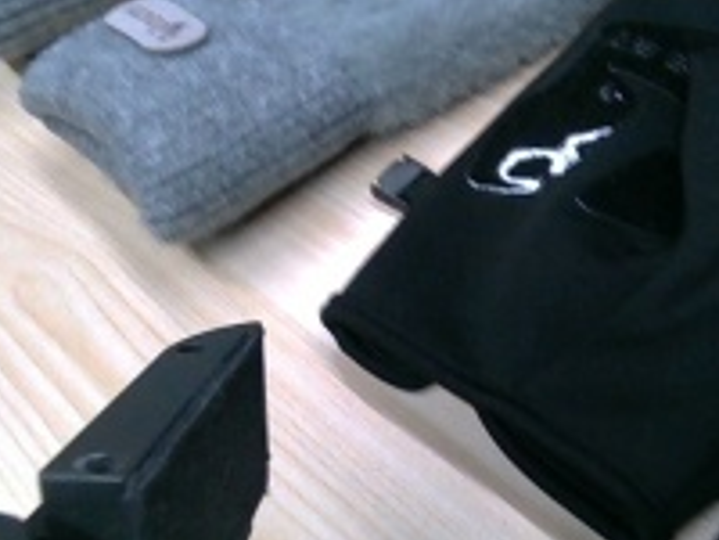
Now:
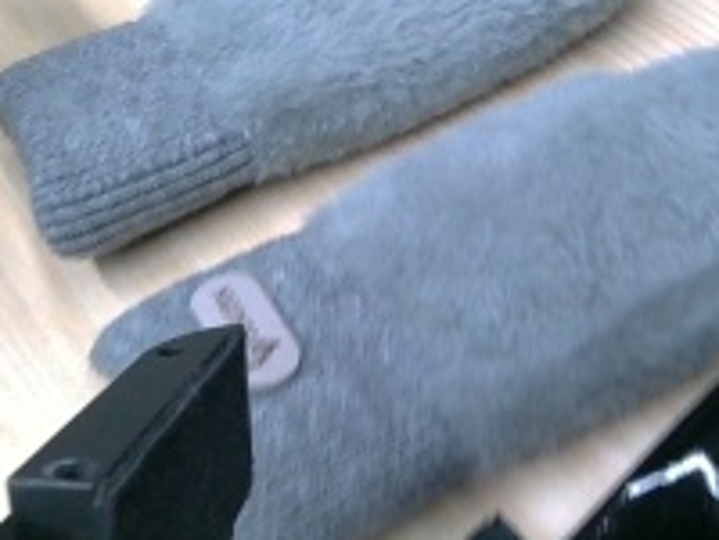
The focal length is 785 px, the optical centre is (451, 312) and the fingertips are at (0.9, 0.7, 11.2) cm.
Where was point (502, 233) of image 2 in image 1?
out of view
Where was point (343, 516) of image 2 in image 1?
[260, 138]
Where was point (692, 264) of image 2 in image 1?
out of view
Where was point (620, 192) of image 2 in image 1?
out of view
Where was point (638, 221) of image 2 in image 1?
out of view
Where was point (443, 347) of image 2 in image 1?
[333, 12]
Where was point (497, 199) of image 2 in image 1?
out of view
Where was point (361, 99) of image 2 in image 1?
out of view
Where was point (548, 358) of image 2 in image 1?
[424, 5]
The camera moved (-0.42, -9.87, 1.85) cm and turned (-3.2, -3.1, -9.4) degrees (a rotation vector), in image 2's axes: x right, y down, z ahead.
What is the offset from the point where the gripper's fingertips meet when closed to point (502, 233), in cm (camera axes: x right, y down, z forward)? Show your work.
In image 1: out of view, so can't triangulate
Depth by eye ≈ 19.0 cm
Right of the camera = (x − centre x) × depth / focal length = (502 − 451) × 19.0 / 785 = 1.2 cm
Down from the camera = (y − centre y) × depth / focal length = (233 − 312) × 19.0 / 785 = -1.9 cm
Offset = (right, down, depth) − fingertips = (1.2, -1.9, 19.0) − (0.9, 0.7, 11.2) = (0.3, -2.6, 7.8) cm
Is that point where the fingertips would close? no
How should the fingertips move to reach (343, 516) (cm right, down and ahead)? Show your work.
In image 1: (260, 138)
Lens distortion: small
With the camera's turn undone = (260, 138) rotated by (3.2, 3.1, 9.4) degrees = (336, 68)
Shift in y = 68 − 516 = -448 px
Pixels from centre = 68 − 312 = -244 px
Depth = (focal length × move down − pixels from centre × move ahead) / shift = (785 × (-9.87) − (-244) × 1.85) / (-448) = (-7747.95 − (-451.4)) / (-448) = -7296.55 / (-448) = 16.3 cm
Right of the camera = (x − centre x) × depth / focal length = (343 − 451) × 16.3 / 785 = -2.2 cm
Down from the camera = (y − centre y) × depth / focal length = (516 − 312) × 16.3 / 785 = 4.2 cm
Offset = (right, down, depth) − fingertips = (-2.2, 4.2, 16.3) − (0.9, 0.7, 11.2) = (-3.1, 3.5, 5.1) cm
Is that point where the fingertips would close? no
